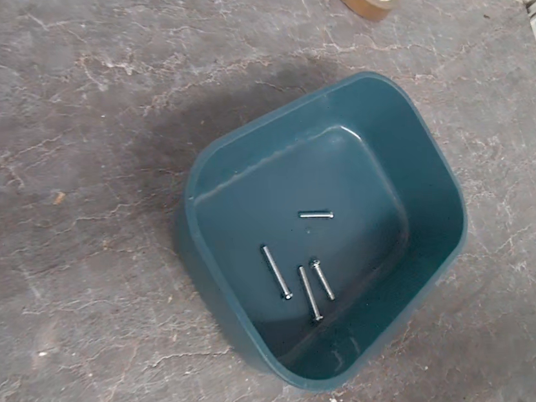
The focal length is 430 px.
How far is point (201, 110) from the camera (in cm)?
34.2
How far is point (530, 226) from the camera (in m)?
0.55
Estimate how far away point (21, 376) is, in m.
0.24
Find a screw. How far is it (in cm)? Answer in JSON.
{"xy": [287, 295], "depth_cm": 33.2}
